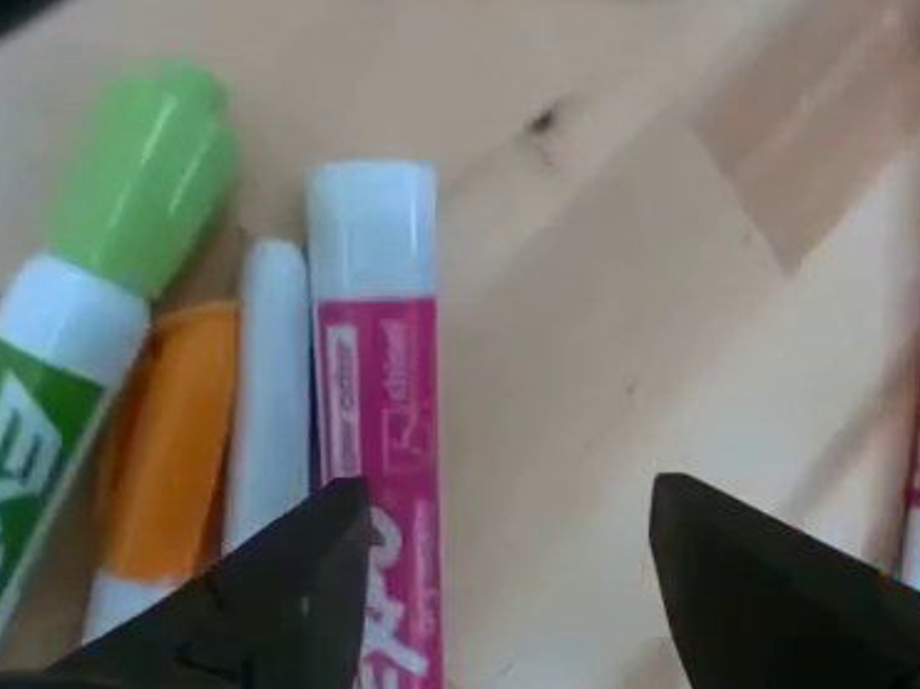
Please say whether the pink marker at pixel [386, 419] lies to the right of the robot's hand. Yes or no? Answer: No
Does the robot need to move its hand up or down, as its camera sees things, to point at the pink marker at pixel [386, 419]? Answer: Up
